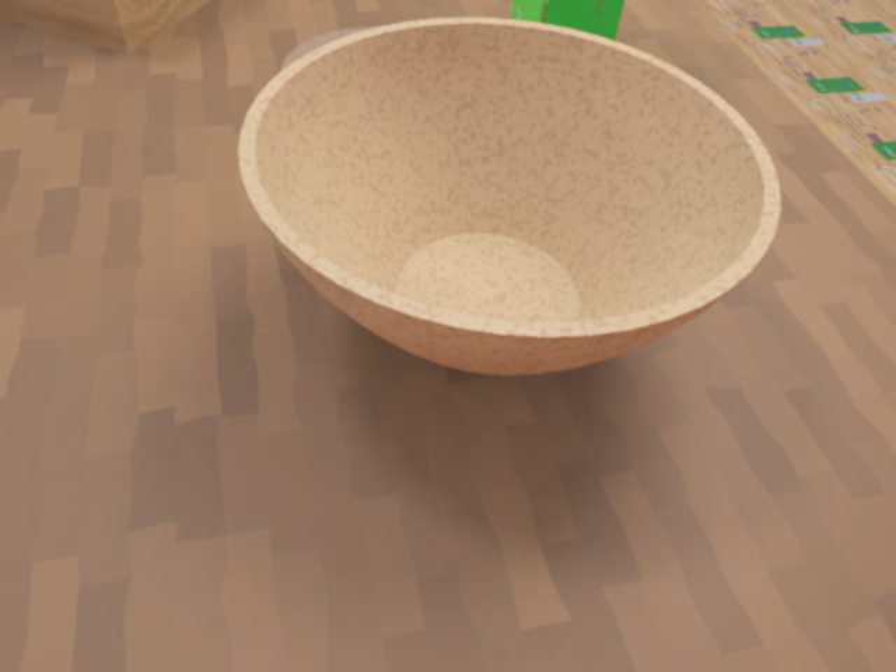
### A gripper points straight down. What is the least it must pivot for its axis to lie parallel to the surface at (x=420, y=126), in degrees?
35 degrees

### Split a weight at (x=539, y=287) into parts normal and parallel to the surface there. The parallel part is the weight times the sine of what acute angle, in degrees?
0 degrees

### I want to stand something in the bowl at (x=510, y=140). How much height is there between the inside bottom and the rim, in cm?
6.7 cm

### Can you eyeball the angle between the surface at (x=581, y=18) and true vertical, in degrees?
0 degrees

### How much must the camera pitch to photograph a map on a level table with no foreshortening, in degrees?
43 degrees

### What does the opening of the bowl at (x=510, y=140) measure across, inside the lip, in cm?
15.6 cm

